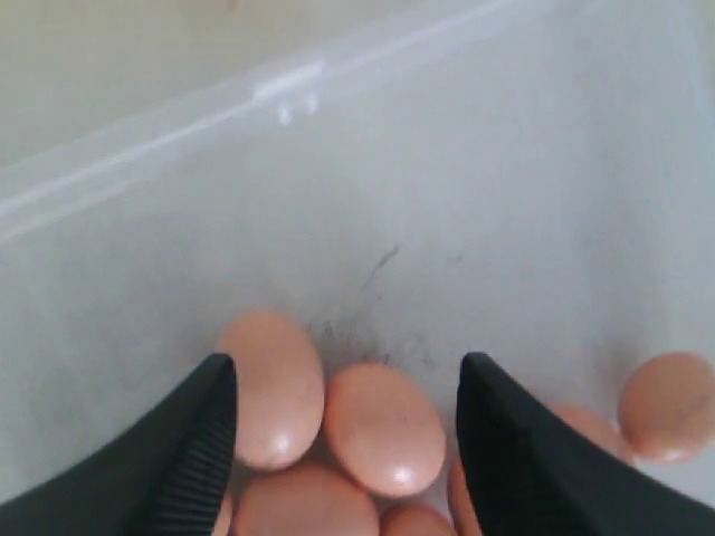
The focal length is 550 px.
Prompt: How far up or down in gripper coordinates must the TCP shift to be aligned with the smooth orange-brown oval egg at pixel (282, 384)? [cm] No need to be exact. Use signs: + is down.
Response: 4

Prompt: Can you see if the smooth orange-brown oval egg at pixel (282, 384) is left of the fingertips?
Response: yep

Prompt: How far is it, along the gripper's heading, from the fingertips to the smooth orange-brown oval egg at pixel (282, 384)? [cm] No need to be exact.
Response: 7

